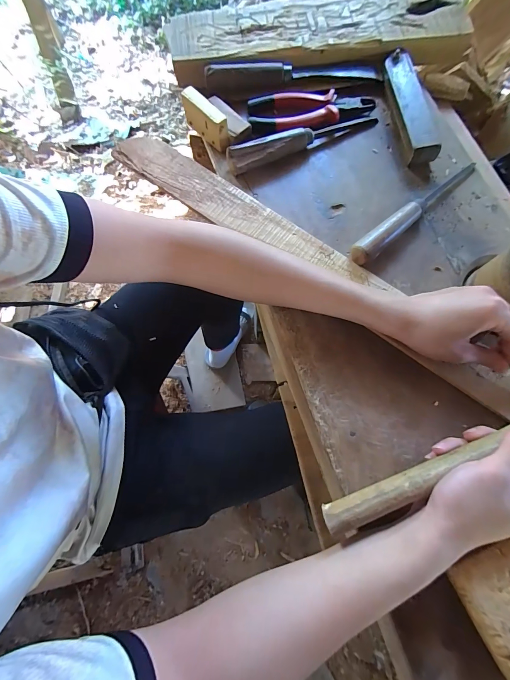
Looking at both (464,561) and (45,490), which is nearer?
(464,561)

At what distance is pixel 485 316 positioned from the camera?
0.930 feet

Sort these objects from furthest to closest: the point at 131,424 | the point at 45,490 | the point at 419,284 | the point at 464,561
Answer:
the point at 131,424 → the point at 419,284 → the point at 45,490 → the point at 464,561

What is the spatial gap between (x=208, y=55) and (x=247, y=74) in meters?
0.066

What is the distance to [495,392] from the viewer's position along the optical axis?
33.3 cm

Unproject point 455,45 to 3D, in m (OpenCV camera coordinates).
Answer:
(0.304, -0.446, 0.451)

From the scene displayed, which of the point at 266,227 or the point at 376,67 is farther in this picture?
the point at 376,67

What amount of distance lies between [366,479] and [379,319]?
170 mm

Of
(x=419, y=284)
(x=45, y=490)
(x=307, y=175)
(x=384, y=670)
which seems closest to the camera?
(x=45, y=490)

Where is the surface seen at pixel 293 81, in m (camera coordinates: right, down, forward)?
(0.058, -0.392, 0.451)

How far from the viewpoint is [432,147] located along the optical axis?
40.2 centimetres

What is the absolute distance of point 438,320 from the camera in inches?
11.73

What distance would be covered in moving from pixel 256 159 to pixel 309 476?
1.446ft

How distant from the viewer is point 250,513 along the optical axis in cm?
97.9

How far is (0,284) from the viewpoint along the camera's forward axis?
0.895 ft

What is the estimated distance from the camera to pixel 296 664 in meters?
0.247

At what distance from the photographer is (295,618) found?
0.255 metres

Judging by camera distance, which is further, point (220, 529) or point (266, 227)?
point (220, 529)

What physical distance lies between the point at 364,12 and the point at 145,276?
53.9 cm

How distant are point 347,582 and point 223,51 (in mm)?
677

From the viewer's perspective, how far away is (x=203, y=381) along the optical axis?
3.431 ft

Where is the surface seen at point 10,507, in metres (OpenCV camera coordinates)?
(-0.221, 0.151, 0.269)

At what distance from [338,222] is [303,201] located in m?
0.056
